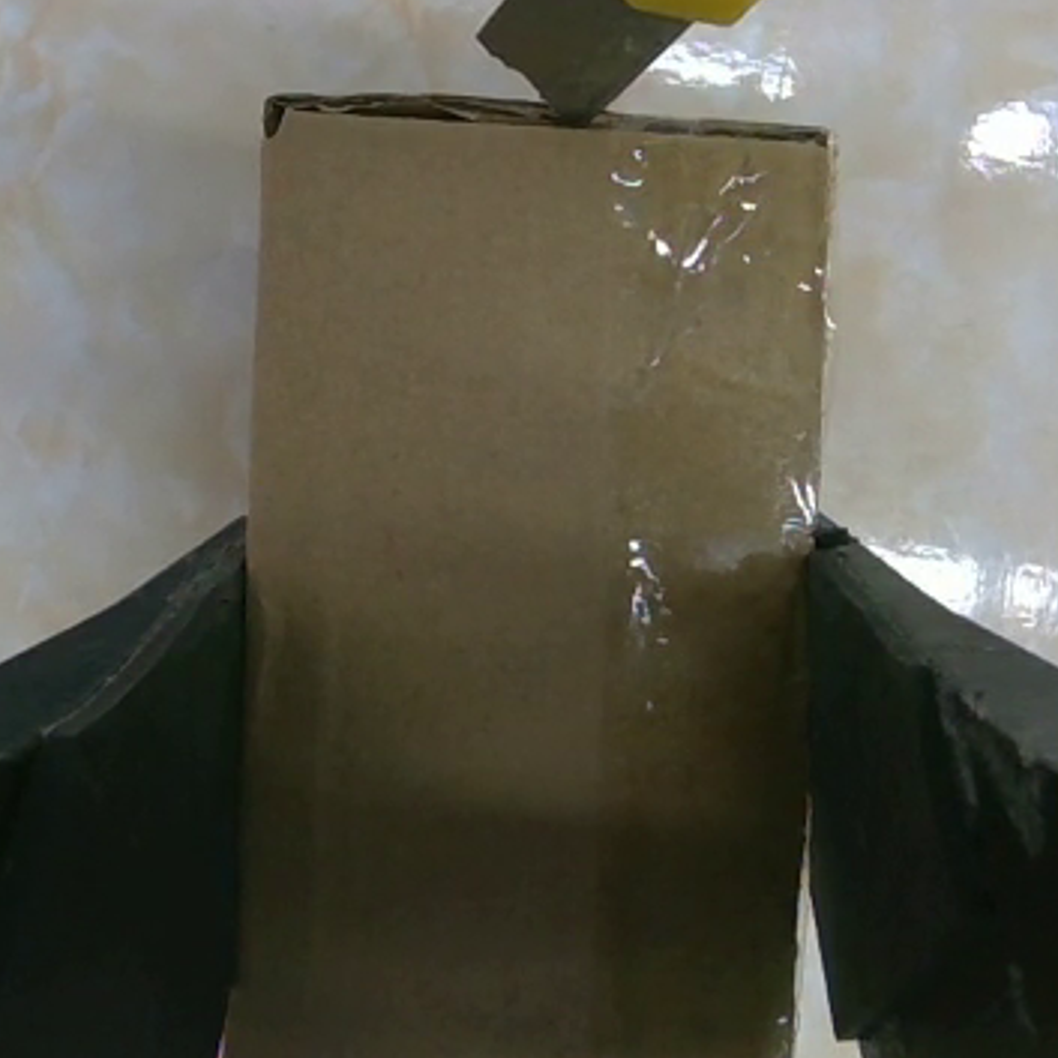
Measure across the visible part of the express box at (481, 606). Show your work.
True size ≈ 5.9 cm
Edge pixels: (247, 597), (801, 619)
Size in the image = √((801 − 247)² + (619 − 597)²) = 554 px
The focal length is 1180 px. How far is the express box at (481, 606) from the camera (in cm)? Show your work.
Distance from the camera = focal length × true size ÷ size in the image = 1180 × 5.9 ÷ 554 = 12.6 cm
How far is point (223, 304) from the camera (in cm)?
22.2
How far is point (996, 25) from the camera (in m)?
0.231
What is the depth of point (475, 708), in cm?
12.2
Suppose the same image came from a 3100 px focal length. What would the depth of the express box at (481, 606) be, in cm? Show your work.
Distance from the camera = focal length × true size ÷ size in the image = 3100 × 5.9 ÷ 554 = 33.0 cm
